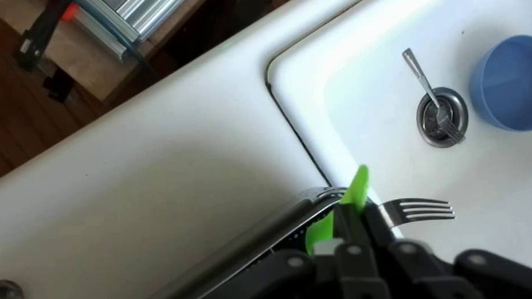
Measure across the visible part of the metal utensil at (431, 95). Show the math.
Real size ≈ 20.3 cm
Endpoints: (405, 50), (458, 142)
Apparent size = √((458 − 405)² + (142 − 50)²) = 106 px
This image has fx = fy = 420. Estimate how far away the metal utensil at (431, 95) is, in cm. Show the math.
Depth = focal length × real size ÷ apparent size = 420 × 20.3 ÷ 106 = 80.4 cm
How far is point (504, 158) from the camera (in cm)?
81.7
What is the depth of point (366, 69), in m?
0.726
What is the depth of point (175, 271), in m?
0.483
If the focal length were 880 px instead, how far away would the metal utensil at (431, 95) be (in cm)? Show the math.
Depth = focal length × real size ÷ apparent size = 880 × 20.3 ÷ 106 = 168.5 cm
